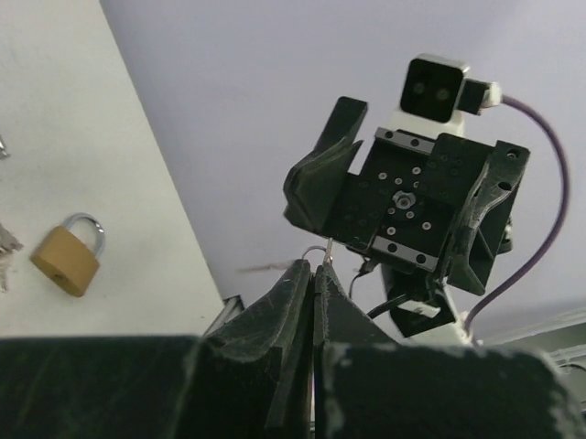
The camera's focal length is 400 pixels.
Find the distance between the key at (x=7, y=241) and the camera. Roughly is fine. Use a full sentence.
The distance between the lens and the key at (x=7, y=241) is 38 cm.
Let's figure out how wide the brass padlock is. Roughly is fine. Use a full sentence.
The brass padlock measures 6 cm across.
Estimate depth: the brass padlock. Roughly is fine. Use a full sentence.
The depth at the brass padlock is 42 cm.
